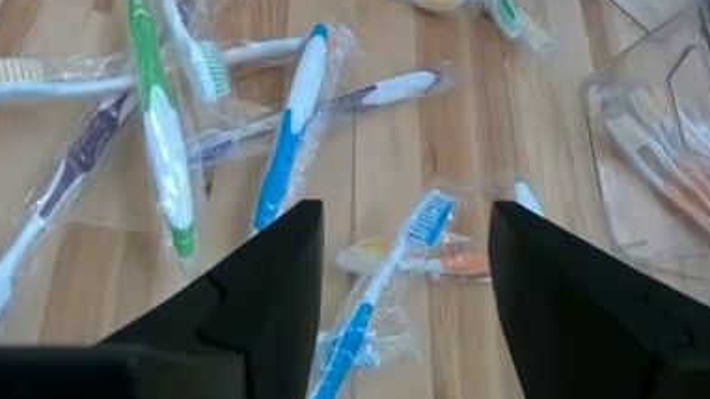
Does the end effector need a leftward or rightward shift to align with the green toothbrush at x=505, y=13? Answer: right
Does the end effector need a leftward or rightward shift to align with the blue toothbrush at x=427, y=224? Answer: right
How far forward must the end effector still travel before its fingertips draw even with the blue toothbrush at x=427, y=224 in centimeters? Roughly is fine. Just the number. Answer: 16
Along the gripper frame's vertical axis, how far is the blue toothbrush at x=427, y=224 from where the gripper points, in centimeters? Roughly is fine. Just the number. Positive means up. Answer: -9
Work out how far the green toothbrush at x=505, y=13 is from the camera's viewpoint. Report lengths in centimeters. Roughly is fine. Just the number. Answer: 42
